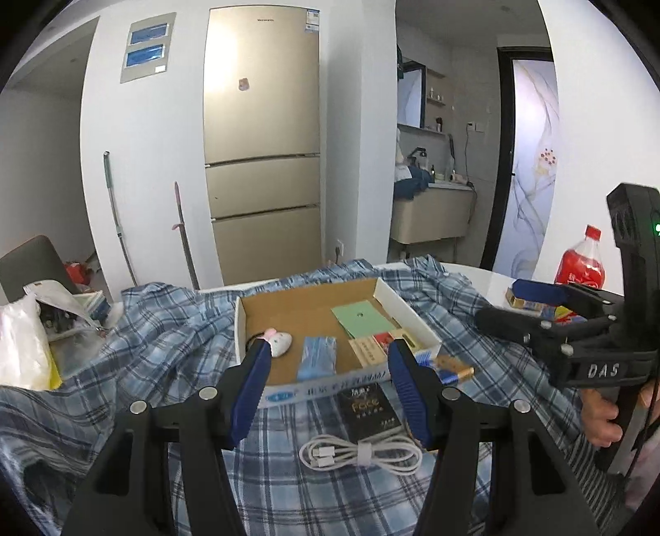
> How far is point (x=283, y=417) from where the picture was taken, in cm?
24.0 cm
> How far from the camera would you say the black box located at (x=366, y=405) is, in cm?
23.5 cm
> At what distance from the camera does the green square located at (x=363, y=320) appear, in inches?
15.2 in
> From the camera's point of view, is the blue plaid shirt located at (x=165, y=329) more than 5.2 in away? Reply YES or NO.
YES
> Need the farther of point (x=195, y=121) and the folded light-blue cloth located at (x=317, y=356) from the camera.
Point (x=195, y=121)
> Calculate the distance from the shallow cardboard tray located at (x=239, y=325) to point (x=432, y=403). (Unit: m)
0.292 m
